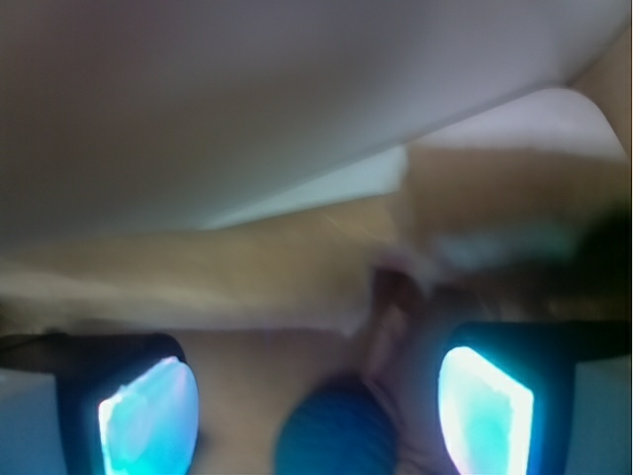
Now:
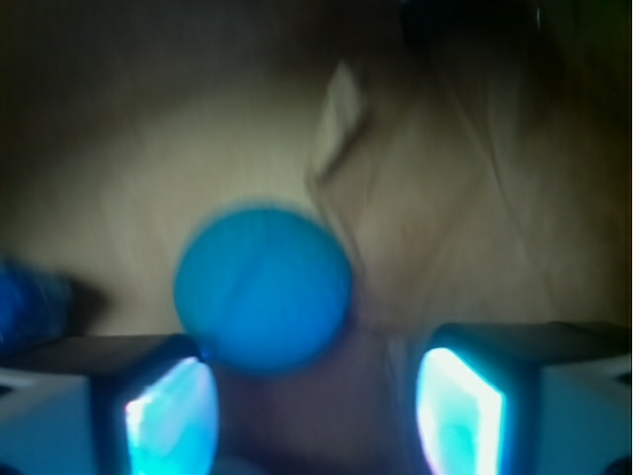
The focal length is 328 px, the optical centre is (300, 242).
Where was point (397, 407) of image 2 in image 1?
out of view
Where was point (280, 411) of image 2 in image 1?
out of view
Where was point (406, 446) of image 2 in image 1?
out of view
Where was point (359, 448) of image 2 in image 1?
out of view
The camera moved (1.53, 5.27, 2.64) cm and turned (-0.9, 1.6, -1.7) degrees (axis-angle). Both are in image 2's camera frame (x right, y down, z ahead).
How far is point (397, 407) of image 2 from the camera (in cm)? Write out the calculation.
Same point in image 1: out of view, so can't triangulate
Estimated depth ≈ 8.8 cm
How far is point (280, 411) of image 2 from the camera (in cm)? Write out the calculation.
Same point in image 1: out of view, so can't triangulate
Estimated depth ≈ 9.1 cm
